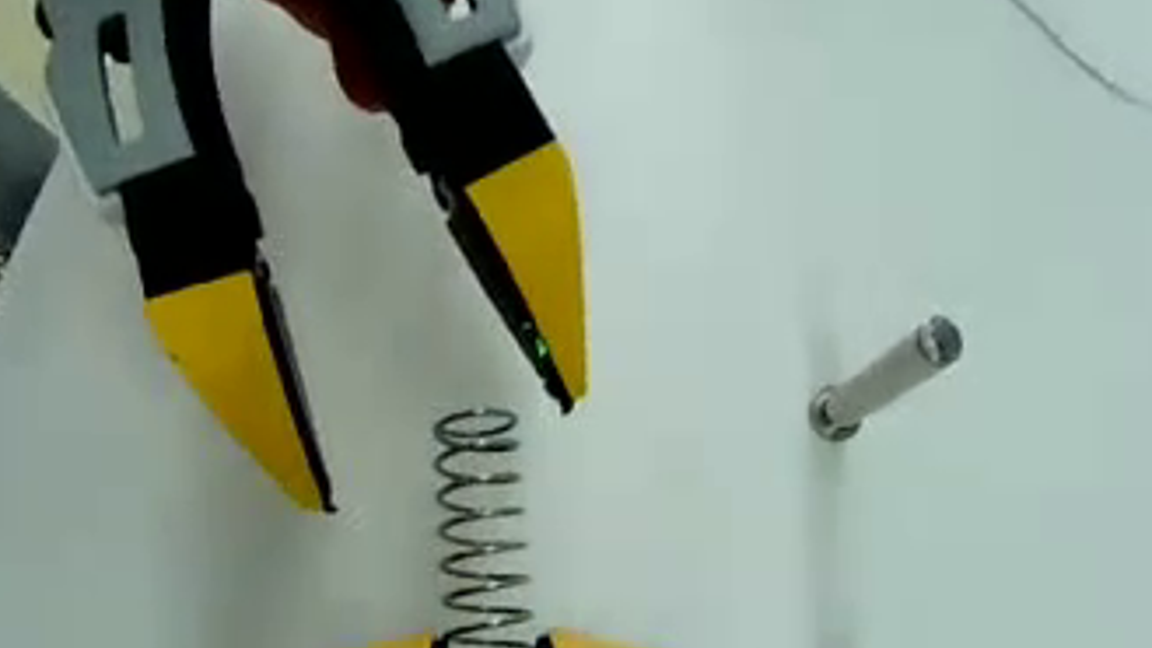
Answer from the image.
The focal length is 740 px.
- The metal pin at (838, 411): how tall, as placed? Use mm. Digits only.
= 58
